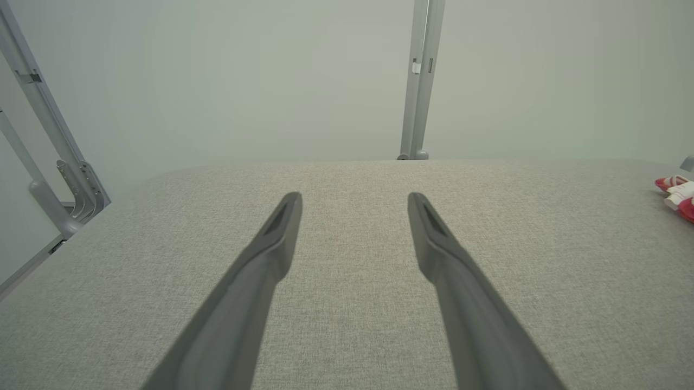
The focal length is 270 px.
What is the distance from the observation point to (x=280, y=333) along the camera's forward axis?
214 millimetres

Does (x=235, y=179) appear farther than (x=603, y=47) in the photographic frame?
No

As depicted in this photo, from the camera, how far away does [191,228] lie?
32.3 centimetres

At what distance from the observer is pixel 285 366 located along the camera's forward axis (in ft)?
0.640

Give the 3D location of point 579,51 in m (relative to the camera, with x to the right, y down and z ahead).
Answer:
(0.593, -0.343, 0.663)

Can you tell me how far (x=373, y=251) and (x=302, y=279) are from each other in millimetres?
79

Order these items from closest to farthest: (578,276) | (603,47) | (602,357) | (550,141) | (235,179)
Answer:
(602,357) → (578,276) → (235,179) → (603,47) → (550,141)

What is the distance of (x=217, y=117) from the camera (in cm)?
72.9

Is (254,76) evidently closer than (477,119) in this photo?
Yes

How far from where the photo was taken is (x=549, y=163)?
47.9 cm

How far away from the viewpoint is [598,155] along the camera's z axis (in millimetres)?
824

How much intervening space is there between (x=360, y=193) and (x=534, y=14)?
0.648 m

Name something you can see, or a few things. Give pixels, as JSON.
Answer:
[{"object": "garment", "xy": [678, 195]}]

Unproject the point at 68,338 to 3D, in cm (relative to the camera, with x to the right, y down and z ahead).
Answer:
(-24.1, 13.3, 20.9)

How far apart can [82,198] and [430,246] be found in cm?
116.9

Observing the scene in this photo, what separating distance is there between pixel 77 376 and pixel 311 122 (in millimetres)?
652

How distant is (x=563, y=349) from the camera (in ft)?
0.658

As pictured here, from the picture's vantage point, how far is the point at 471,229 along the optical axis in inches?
12.19
